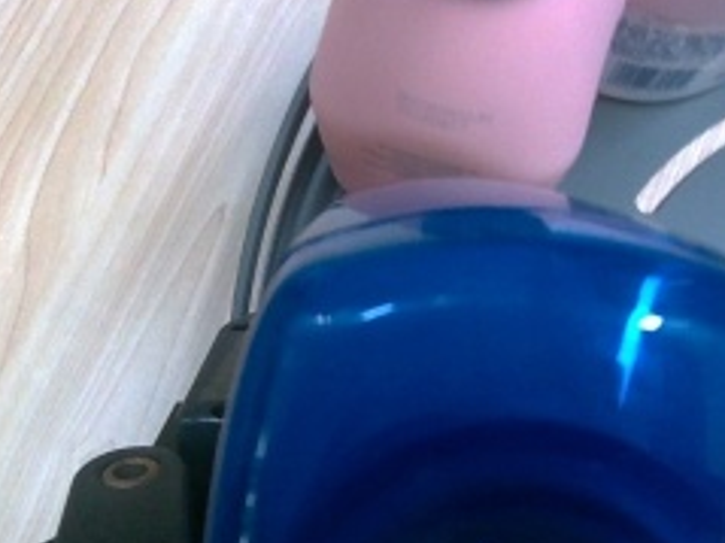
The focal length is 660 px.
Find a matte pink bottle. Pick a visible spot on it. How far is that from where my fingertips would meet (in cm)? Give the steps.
Where the fingertips would meet: at (399, 386), depth ≈ 11.4 cm
Matte pink bottle: at (456, 71), depth ≈ 13.2 cm
Forward = object depth − fingertip depth = 13.2 − 11.4 = 1.8 cm
Right of the fingertips ≈ 1.3 cm
Down from the fingertips ≈ -6.2 cm
Straight-line distance = √(forward² + right² + down²) = √(1.8² + 1.3² + (-6.2)²) = 6.6 cm
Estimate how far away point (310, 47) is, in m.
0.238
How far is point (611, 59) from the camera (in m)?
0.202
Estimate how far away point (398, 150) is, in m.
0.161
